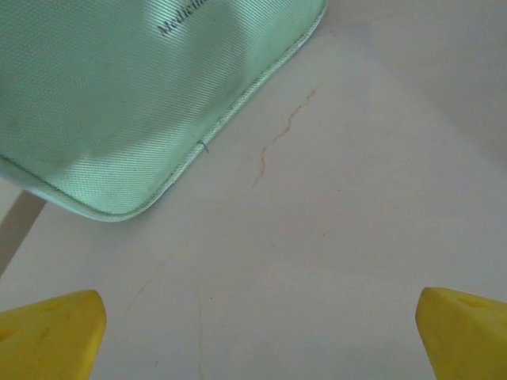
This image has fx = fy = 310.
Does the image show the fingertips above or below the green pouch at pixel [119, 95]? Below
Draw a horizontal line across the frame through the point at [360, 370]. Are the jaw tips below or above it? Above
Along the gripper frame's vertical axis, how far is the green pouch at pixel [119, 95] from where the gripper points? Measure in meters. Up 0.044 m
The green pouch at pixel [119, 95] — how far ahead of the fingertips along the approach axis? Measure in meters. 0.109 m
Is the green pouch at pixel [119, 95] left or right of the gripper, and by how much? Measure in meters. Left 0.078 m
